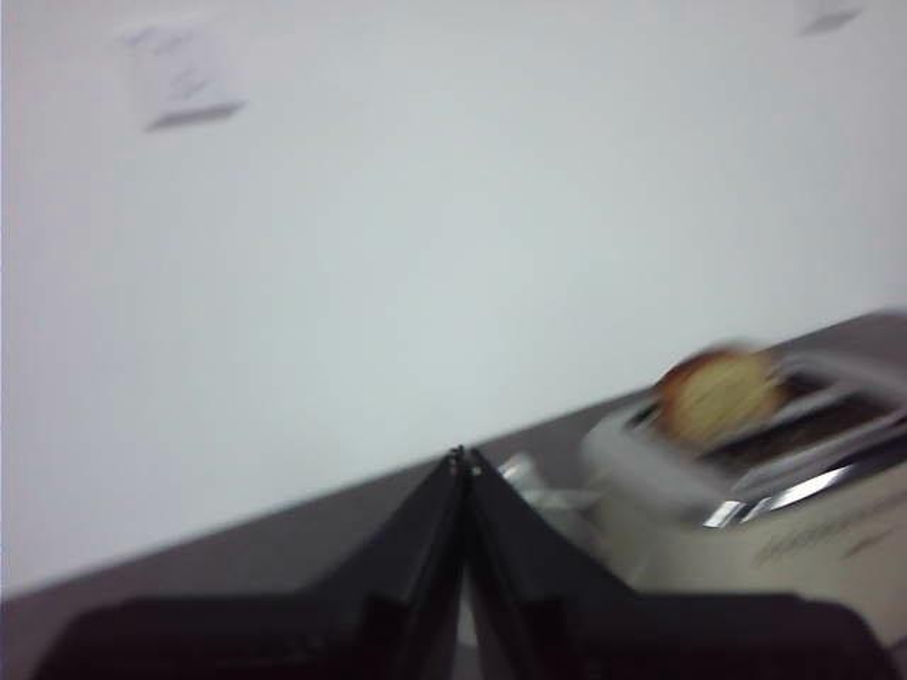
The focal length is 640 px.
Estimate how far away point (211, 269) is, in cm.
71.4
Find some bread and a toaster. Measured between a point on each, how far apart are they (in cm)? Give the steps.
Bread: pixel (723, 390), depth: about 48.0 cm
Toaster: pixel (791, 503), depth: about 38.3 cm
Gap in the image plane: about 6.0 cm
Depth gap = 48.0 - 38.3 = 9.7 cm
Straight-line distance = sqrt(gap in the image plane^2 + depth gap^2) = sqrt(6.0^2 + 9.7^2) = 11.4 cm
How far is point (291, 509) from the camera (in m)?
0.806
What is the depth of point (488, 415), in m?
0.882
